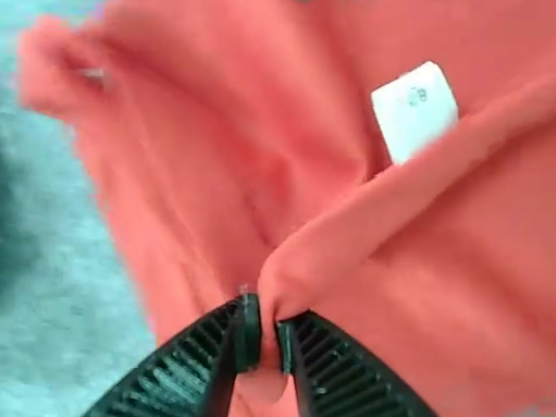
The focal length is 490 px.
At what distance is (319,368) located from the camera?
9.8 centimetres

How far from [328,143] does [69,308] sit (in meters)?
0.098

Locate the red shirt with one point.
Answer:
[469,241]

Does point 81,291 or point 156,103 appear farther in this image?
point 81,291

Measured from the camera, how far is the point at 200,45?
133mm

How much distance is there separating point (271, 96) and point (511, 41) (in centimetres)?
6.4

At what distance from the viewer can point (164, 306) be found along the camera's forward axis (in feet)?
0.492

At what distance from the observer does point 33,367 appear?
6.48 inches

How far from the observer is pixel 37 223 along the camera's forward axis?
155 millimetres

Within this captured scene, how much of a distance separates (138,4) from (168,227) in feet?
0.193

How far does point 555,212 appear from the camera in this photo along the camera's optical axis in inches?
5.48

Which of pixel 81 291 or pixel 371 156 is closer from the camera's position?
pixel 371 156

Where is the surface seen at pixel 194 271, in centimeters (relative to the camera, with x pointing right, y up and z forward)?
(-2.4, -1.8, 14.4)

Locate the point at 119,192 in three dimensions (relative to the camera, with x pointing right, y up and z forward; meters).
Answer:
(-0.046, 0.005, 0.144)

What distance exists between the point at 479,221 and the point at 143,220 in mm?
97

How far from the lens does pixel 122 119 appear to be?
0.451 feet

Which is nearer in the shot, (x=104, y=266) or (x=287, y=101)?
(x=287, y=101)

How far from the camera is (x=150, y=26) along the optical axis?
0.430ft

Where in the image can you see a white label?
(415,110)
